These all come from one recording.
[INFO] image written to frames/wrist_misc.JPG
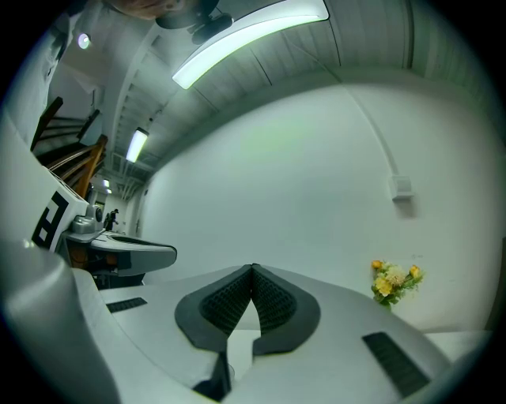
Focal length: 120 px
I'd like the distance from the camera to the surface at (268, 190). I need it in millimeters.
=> Approx. 597mm
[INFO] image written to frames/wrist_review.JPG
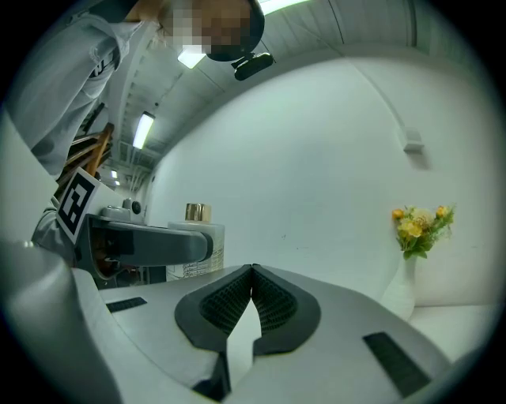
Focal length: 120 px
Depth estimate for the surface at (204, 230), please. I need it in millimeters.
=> Approx. 109mm
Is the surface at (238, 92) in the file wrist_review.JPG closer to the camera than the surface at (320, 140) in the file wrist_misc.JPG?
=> No
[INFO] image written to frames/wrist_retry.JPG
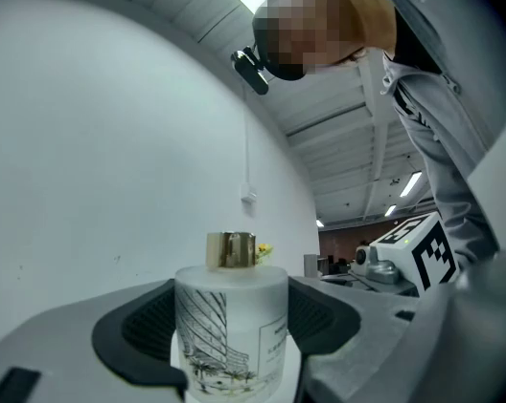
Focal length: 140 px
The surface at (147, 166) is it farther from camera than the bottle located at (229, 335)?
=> Yes
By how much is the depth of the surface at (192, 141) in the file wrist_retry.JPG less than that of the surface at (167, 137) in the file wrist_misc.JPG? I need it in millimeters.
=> 1014mm
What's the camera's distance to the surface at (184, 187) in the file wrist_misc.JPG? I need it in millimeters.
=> Approx. 1081mm
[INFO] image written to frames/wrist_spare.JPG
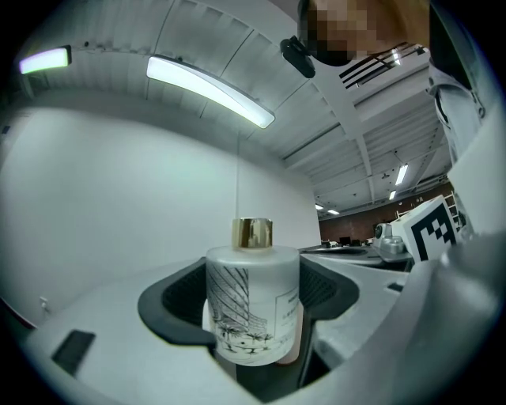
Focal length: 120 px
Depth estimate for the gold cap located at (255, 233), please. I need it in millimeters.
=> Approx. 78mm
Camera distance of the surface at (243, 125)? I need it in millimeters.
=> Approx. 1425mm
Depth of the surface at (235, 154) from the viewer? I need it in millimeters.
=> Approx. 1411mm
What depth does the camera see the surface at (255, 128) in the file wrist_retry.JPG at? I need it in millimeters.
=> Approx. 1084mm
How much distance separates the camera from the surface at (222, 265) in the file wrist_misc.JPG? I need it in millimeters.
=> Approx. 615mm
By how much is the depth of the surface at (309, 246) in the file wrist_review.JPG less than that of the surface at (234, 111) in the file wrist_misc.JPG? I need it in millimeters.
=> 657mm
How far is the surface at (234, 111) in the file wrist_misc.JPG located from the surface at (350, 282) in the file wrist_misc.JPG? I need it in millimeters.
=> Approx. 1513mm
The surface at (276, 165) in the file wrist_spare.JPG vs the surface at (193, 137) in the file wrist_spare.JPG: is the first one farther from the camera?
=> Yes
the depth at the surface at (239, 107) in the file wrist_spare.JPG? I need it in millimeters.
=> Approx. 873mm
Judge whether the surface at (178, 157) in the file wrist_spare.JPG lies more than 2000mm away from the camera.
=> No
